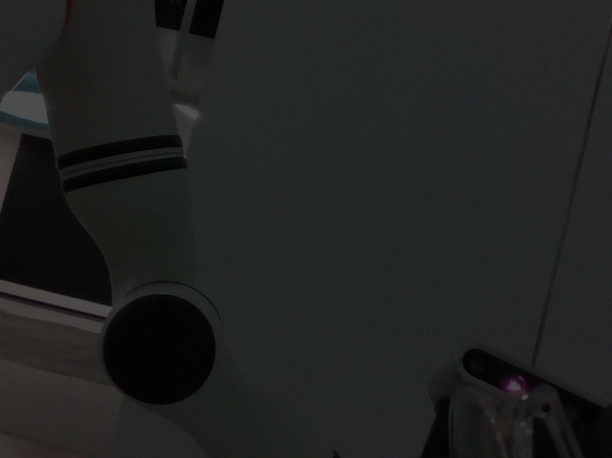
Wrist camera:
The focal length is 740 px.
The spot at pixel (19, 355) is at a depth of 3.85 m.
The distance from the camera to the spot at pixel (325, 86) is 0.74 m.
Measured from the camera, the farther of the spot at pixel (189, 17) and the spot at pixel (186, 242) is the spot at pixel (189, 17).
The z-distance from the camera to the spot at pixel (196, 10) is 3.77 m.
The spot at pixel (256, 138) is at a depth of 0.75 m.
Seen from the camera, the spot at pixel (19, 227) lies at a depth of 4.13 m.
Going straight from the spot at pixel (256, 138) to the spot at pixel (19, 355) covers 3.49 m.
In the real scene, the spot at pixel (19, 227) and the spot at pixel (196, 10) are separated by 1.53 m, point to point.
